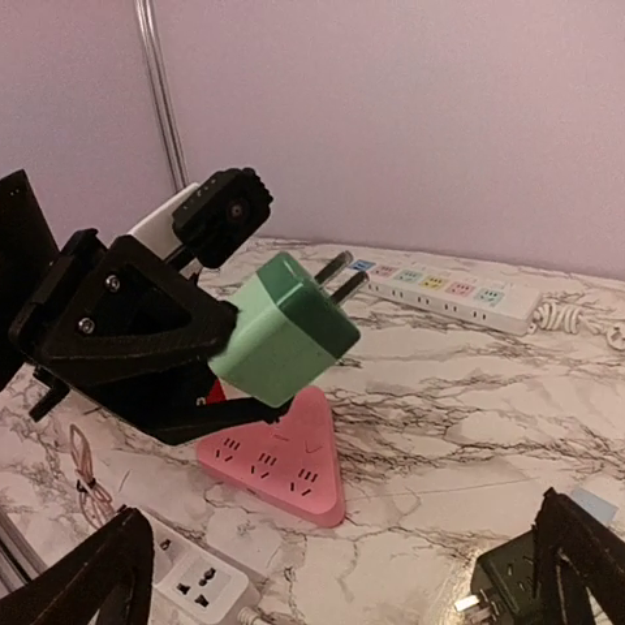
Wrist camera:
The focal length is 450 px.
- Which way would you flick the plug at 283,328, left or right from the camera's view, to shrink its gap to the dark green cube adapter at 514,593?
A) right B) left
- A
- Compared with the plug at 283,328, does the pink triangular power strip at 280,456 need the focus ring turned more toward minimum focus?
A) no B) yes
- A
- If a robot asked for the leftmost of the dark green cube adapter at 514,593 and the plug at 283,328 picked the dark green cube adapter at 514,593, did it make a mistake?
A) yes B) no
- A
